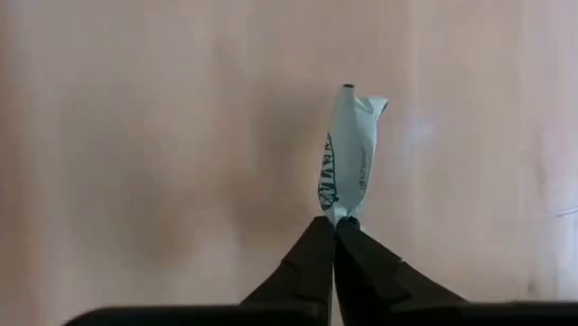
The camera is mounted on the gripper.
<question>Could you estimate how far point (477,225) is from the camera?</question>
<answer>13.1 centimeters</answer>
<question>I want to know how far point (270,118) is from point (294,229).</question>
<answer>4.2 centimeters</answer>
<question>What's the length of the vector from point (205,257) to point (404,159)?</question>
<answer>8.2 centimeters</answer>
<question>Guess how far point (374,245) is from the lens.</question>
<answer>8.3 centimeters</answer>
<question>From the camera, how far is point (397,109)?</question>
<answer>12.6 centimeters</answer>
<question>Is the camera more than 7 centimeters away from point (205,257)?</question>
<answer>yes</answer>
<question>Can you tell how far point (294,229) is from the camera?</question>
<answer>12.7 centimeters</answer>
